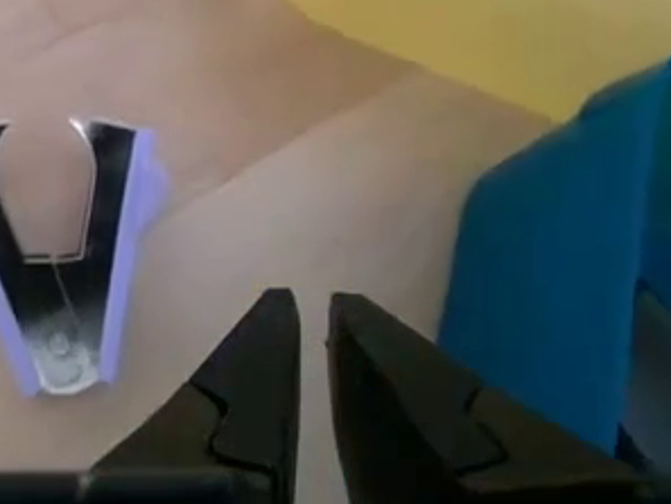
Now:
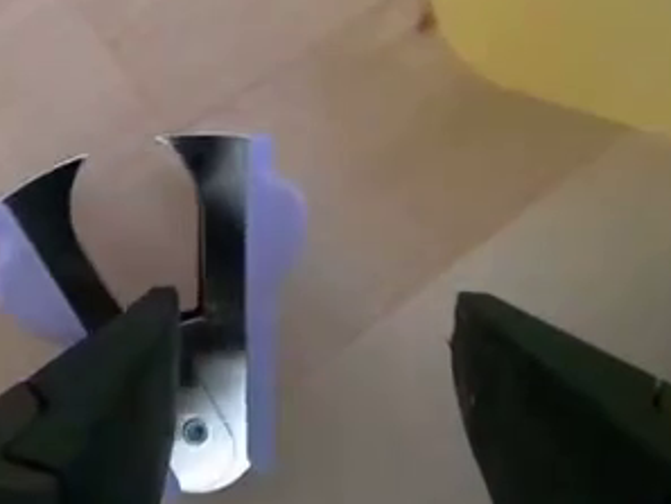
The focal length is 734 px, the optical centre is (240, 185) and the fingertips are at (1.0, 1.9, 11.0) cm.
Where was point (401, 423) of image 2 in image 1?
[216, 293]
